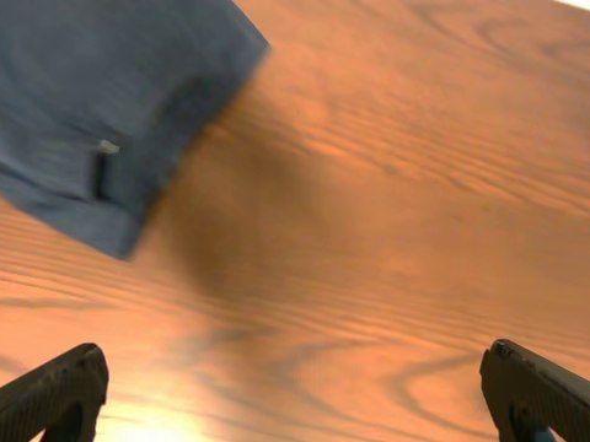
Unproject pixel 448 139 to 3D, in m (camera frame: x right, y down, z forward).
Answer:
(0.182, -0.097, 0.475)

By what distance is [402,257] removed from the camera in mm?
418

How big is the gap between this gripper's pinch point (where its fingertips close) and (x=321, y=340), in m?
0.291

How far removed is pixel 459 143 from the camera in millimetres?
477

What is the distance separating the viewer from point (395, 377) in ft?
1.249

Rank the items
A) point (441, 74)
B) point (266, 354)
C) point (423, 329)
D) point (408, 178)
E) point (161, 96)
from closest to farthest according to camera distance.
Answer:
point (161, 96)
point (266, 354)
point (423, 329)
point (408, 178)
point (441, 74)

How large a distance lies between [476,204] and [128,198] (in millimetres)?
370

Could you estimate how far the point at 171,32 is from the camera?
1.105ft

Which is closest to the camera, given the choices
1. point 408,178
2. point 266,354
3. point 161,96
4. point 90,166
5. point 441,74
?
point 90,166

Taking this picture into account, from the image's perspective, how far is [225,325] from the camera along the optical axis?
0.358 meters

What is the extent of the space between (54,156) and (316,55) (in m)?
0.302

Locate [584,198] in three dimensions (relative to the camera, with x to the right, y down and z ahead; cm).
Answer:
(36.6, -2.9, 49.9)

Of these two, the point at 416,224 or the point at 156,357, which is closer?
the point at 156,357

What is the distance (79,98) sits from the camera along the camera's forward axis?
0.311m

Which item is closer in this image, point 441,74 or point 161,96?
point 161,96

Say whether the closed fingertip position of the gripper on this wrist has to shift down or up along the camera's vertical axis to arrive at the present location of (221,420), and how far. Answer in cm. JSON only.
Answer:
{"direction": "down", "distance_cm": 13.5}

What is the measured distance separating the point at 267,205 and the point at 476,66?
1.128 ft

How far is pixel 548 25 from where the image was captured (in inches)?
22.54

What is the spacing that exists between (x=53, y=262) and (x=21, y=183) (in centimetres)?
7.3

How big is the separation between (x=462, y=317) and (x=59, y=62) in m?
0.438

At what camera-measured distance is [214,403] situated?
0.338 meters

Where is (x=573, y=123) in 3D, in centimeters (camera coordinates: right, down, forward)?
(37.4, -13.1, 53.0)

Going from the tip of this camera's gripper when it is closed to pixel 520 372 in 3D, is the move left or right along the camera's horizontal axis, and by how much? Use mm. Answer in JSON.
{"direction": "right", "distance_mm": 47}

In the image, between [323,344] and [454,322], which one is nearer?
[323,344]

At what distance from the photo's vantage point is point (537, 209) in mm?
477

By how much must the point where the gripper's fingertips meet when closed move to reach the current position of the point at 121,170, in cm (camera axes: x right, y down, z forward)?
(-13.6, -7.4, 21.9)

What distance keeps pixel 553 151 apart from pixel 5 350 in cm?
62.5
